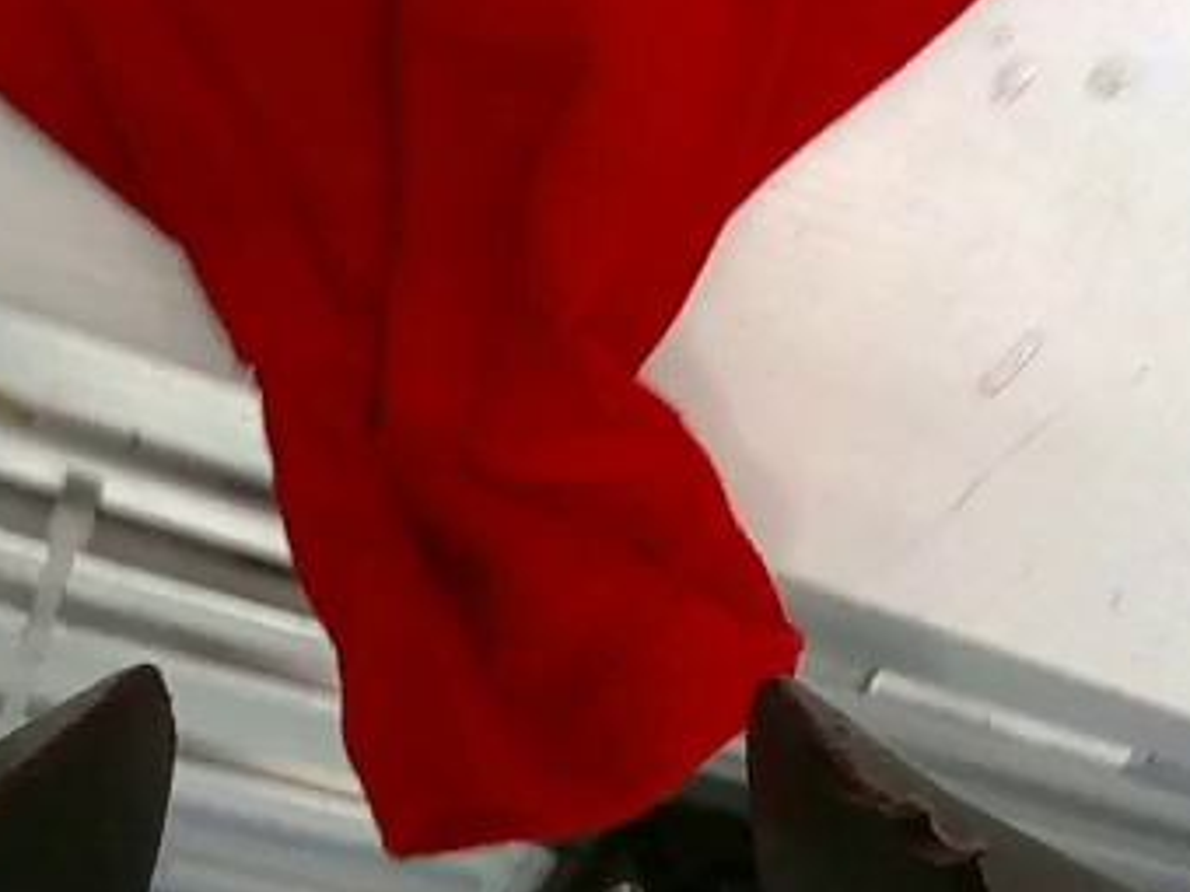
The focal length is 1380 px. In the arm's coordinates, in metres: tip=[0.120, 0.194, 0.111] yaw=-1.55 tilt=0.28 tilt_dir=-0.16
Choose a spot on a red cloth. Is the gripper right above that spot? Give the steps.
Red cloth: at (432, 5)
Where the gripper would land: (451, 373)
Offset right in the picture ~ -0.001 m
Offset up in the picture ~ 0.053 m
Picture right, in the arm's axes = (cos(yaw), sin(yaw)) = (cos(-1.55), sin(-1.55)) = (0.021, -1.000)
Picture up, in the arm's axes = (-sin(yaw), cos(yaw)) = (1.000, 0.021)
Move = offset right * picture right + offset up * picture up = -0.001 * (0.021, -1.000) + 0.053 * (1.000, 0.021) = (0.053, 0.002) m
Target = tip + move = (0.120, 0.194) + (0.053, 0.002) = (0.173, 0.196) m
Length of the move = sqrt(0.053**2 + 0.002**2) = 0.053 m
Lined up (within 0.02 m)? 0.053 >= 0.02, so no
